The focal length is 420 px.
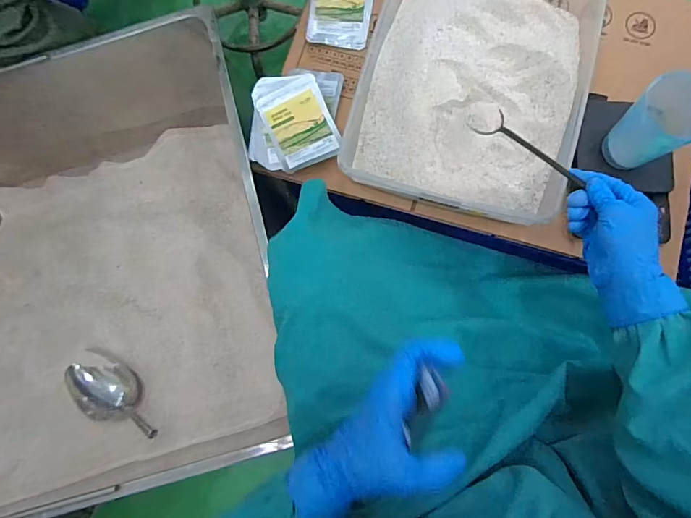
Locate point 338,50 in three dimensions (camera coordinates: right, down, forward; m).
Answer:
(-0.008, -0.314, 0.630)

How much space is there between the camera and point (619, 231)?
1.228ft

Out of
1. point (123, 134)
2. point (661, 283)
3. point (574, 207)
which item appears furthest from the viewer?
point (123, 134)

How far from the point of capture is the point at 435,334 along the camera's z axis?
51.3 centimetres

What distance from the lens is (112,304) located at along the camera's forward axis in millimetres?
873

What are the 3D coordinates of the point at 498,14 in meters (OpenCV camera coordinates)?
(0.223, -0.353, 0.587)

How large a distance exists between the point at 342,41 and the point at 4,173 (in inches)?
30.87

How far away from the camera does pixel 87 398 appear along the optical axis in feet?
2.603

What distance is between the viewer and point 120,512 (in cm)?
109.0

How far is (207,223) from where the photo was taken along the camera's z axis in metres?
0.900

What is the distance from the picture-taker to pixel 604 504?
16.20 inches

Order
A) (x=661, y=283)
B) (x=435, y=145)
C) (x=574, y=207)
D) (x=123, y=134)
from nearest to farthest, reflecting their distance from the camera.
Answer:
(x=661, y=283), (x=574, y=207), (x=435, y=145), (x=123, y=134)

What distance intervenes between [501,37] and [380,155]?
245mm

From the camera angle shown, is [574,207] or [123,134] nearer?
[574,207]

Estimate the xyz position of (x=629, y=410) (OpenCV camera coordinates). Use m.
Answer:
(0.253, 0.135, 0.351)

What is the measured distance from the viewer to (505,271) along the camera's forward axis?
619 mm

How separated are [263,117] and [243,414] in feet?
1.614

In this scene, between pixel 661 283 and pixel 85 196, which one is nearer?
pixel 661 283

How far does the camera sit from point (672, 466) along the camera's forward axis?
0.328 metres

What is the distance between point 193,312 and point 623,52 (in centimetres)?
87.4

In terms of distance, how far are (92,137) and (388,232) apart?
70.0cm

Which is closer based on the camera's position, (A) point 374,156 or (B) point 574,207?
(B) point 574,207

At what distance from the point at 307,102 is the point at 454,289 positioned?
339 mm
